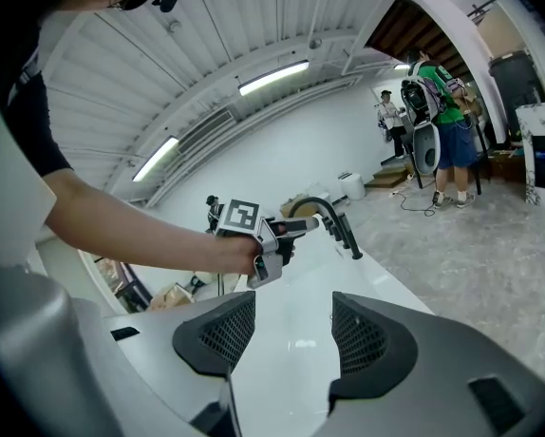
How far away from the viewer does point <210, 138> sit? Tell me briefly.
Seen from the camera, point <210, 138> lies at a depth of 259.8 centimetres.
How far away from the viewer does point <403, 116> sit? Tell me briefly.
Seen from the camera, point <403, 116> lies at a depth of 156.7 centimetres.
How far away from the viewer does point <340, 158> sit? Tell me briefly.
Seen from the camera, point <340, 158> lies at a depth of 297.9 centimetres.
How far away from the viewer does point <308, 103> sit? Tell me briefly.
Seen from the camera, point <308, 103> lies at a depth of 278.6 centimetres.
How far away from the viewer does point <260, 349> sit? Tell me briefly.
Seen from the camera, point <260, 349> lies at a depth of 62.1 centimetres.
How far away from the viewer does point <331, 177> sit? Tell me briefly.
Seen from the camera, point <331, 177> lies at a depth of 307.9 centimetres.
